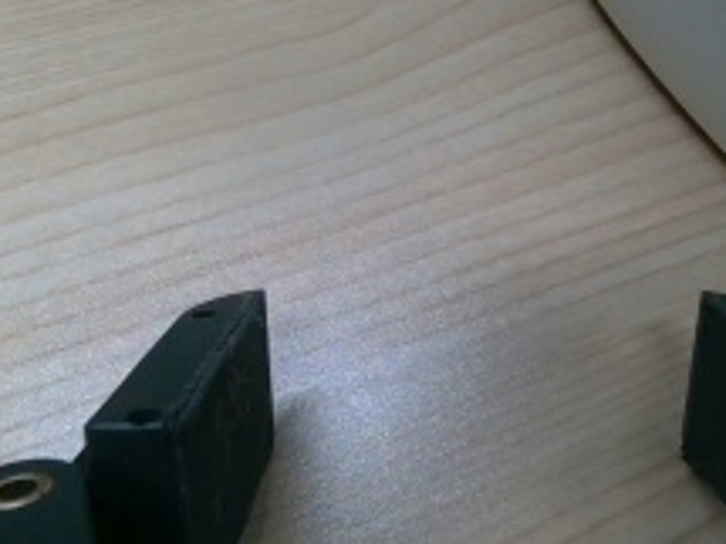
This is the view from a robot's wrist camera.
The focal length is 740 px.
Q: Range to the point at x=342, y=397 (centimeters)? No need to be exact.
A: 11 centimeters.
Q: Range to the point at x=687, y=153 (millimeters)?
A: 132 millimeters.
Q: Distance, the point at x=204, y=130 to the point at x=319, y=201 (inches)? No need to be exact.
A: 1 inch.
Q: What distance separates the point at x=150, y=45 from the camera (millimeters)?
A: 154 millimeters.
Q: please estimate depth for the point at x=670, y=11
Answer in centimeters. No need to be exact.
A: 13 centimeters.
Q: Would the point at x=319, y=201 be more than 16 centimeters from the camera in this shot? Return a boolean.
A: False
